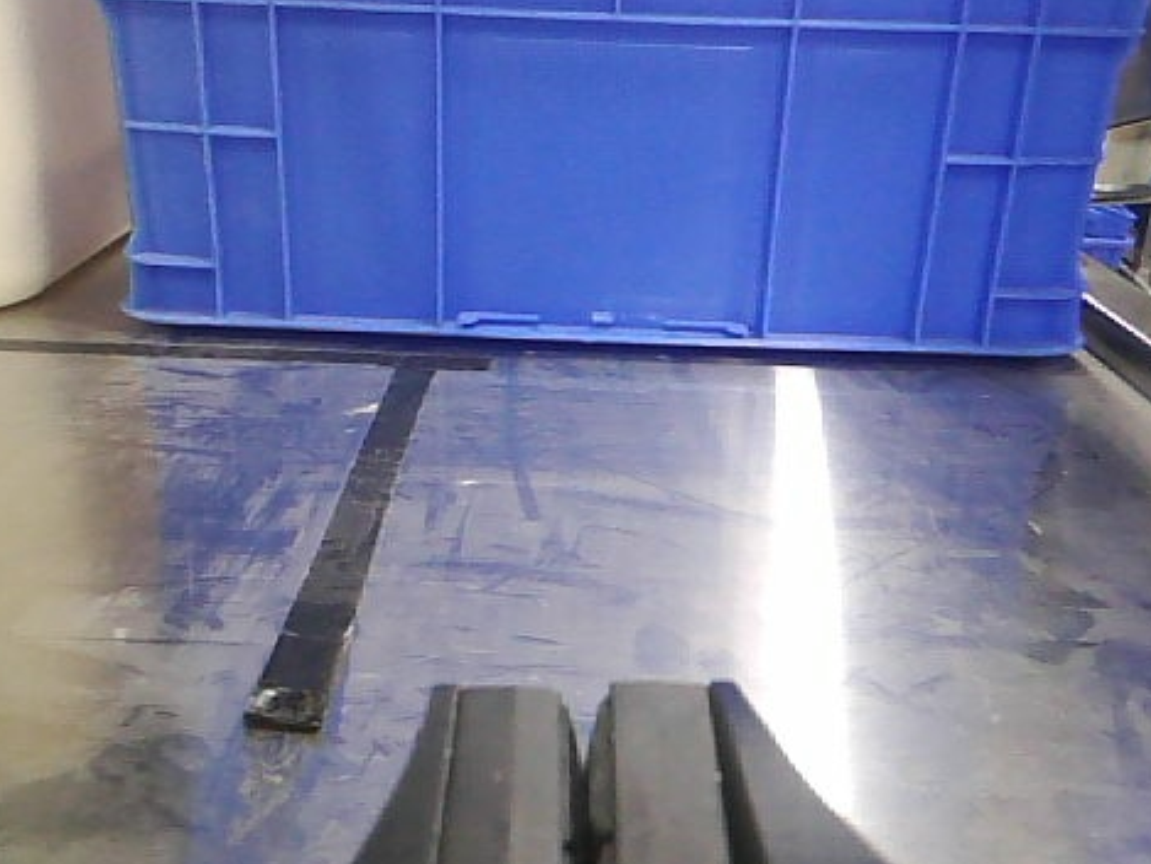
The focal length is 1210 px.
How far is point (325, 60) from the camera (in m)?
0.480
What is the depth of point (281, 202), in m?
0.499
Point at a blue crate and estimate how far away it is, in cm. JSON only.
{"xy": [683, 121], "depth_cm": 48.7}
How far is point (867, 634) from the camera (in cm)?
31.6
